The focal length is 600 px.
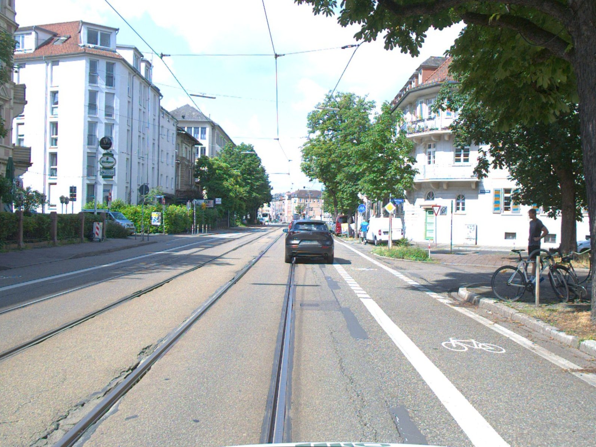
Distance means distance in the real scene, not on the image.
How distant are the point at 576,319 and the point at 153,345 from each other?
251 inches

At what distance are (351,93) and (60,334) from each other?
49.0 meters

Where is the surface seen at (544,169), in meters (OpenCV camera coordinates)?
(9.52, -2.00, 22.98)

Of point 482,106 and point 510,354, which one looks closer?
point 510,354

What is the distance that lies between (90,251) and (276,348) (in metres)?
20.5

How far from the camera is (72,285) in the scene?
1353 centimetres

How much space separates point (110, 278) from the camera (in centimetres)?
1539

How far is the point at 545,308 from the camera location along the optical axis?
34.4ft

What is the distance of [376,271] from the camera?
19.3 meters

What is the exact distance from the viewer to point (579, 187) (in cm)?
2494

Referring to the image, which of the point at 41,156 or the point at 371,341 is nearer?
the point at 371,341

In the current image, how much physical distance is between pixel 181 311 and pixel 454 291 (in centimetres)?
742

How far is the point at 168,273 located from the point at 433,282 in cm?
736

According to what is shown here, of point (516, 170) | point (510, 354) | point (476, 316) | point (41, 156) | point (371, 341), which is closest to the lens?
point (510, 354)

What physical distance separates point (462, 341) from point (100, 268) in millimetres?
13452

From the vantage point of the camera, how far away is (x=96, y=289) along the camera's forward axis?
42.0ft

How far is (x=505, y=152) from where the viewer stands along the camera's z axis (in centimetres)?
2488

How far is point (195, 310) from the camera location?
403 inches

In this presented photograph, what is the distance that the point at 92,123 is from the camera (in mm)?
55362

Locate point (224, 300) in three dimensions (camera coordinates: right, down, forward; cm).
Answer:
(-141, 141, 1154)

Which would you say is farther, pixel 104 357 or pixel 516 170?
pixel 516 170

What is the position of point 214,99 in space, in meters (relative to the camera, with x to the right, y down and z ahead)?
(-5.42, -7.73, 39.34)

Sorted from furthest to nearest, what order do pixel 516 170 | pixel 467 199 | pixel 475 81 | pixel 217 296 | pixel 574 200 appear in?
pixel 467 199 → pixel 574 200 → pixel 516 170 → pixel 475 81 → pixel 217 296
